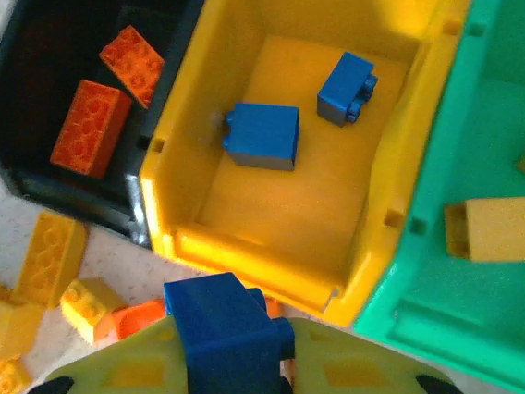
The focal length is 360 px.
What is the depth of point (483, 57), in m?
0.152
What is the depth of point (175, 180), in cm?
19.3
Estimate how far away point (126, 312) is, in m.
0.235
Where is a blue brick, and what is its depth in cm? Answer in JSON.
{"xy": [217, 320], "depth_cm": 7.5}
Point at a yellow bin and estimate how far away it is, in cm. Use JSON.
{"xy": [244, 255], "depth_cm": 19.5}
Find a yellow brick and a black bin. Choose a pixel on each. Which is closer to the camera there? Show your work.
Yellow brick: at (494, 229), depth ≈ 18.0 cm
Black bin: at (5, 116), depth ≈ 22.3 cm
Comparison: 18.0 < 22.3
Closer to the camera: yellow brick
